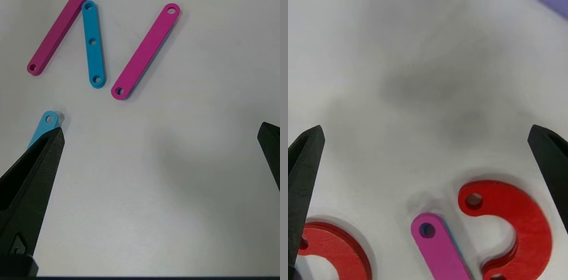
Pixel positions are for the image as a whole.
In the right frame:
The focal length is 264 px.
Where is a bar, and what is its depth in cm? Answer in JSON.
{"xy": [439, 249], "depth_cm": 15.2}
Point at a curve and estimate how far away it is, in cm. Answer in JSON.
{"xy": [532, 234], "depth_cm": 14.4}
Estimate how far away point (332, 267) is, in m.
0.18
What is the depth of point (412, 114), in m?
0.15
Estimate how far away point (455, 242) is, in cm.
16.1
